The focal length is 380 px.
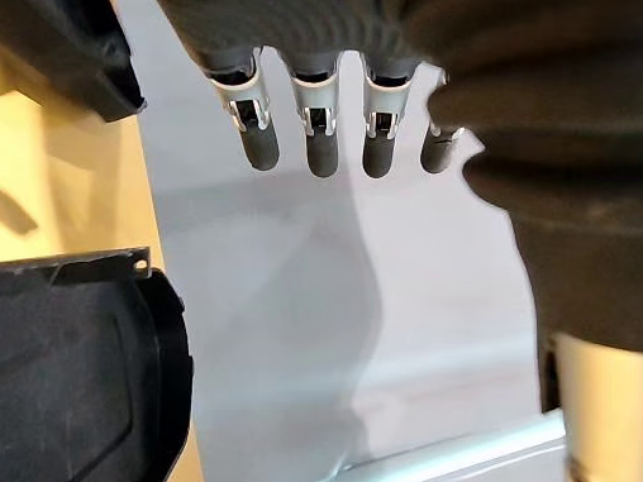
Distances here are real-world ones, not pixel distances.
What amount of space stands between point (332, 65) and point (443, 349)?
75.9 centimetres

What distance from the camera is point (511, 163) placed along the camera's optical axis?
0.06m

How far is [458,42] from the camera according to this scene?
5.8 cm

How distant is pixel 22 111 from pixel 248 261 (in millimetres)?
525

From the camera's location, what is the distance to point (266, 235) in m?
0.75

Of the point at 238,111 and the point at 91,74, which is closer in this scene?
the point at 238,111

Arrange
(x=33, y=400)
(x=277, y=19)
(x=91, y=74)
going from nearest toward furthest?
(x=277, y=19)
(x=33, y=400)
(x=91, y=74)

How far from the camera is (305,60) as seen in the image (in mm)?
109

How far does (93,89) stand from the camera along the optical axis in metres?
0.28

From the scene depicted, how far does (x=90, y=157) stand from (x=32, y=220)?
0.317 ft

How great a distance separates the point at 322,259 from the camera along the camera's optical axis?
2.497ft

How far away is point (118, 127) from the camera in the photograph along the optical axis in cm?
37.0

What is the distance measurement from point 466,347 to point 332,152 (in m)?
0.73

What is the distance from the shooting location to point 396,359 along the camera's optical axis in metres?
0.78

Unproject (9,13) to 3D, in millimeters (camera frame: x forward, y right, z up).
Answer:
(189, -144, 106)

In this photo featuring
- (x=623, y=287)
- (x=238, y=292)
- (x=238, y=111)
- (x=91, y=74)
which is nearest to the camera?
(x=623, y=287)

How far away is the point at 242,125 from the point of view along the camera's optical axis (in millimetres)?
152

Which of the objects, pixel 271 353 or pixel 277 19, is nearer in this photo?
pixel 277 19

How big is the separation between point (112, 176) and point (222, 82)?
257mm

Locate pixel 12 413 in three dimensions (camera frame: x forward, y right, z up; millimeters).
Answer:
(183, -134, -75)

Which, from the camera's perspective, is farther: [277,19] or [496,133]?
[277,19]

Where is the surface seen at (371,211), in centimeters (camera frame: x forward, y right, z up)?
(76.9, 10.3, 6.0)

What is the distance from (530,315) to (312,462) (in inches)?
21.18
